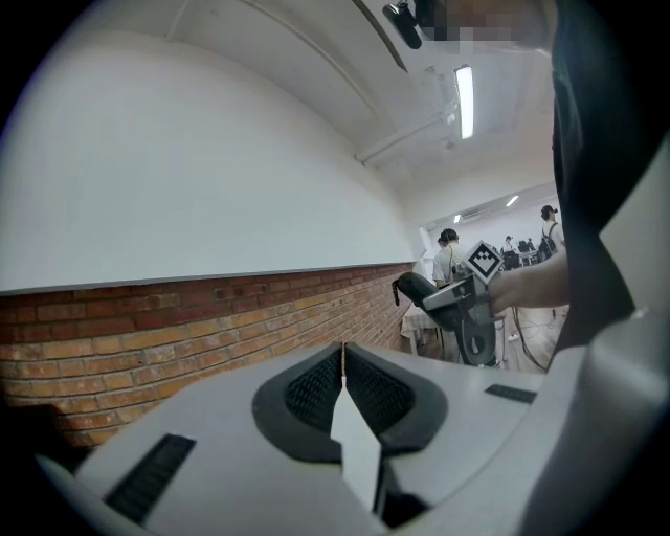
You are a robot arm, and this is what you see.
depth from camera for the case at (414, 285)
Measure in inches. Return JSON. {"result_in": 12.4}
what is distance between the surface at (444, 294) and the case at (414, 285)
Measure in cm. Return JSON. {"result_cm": 6.8}
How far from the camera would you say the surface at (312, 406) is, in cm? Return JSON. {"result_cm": 7.1}
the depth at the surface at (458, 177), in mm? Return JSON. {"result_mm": 2345}
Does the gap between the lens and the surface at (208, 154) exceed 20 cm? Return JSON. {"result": true}
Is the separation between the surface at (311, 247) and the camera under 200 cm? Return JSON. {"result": true}
